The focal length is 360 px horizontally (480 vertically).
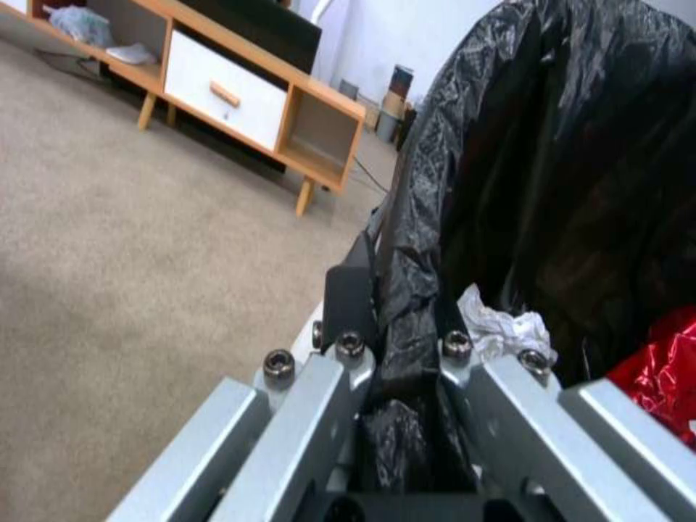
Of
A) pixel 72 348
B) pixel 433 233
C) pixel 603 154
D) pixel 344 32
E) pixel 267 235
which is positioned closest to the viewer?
pixel 433 233

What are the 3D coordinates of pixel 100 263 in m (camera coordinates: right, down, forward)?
(-0.586, 0.010, 0.825)

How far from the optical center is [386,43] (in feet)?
13.75

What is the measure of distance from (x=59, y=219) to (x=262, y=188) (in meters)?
0.77

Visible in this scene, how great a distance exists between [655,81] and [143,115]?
164.9 cm

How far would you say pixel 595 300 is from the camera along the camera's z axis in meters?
0.22

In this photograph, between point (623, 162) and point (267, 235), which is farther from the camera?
point (267, 235)

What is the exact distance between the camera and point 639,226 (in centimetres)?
19.5

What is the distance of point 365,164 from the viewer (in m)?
2.70

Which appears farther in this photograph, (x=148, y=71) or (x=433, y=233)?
(x=148, y=71)

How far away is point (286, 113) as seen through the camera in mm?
1375

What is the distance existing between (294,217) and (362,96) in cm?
299.1

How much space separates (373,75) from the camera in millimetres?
4303

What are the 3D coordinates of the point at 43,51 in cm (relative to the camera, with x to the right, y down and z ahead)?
(-138.0, -70.1, 157.7)

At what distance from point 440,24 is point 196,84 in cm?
355.0

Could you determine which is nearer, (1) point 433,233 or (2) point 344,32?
(1) point 433,233

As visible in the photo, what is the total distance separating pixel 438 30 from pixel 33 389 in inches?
174.85

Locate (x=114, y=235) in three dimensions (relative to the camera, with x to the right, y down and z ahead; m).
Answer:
(-0.612, -0.044, 0.916)

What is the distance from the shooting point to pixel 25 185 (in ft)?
2.98

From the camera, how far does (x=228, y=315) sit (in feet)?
2.91

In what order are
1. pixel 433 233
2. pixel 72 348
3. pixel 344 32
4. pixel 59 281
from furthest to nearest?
pixel 344 32
pixel 59 281
pixel 72 348
pixel 433 233

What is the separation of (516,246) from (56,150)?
1.35 metres

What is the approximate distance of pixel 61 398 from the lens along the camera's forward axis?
578 mm
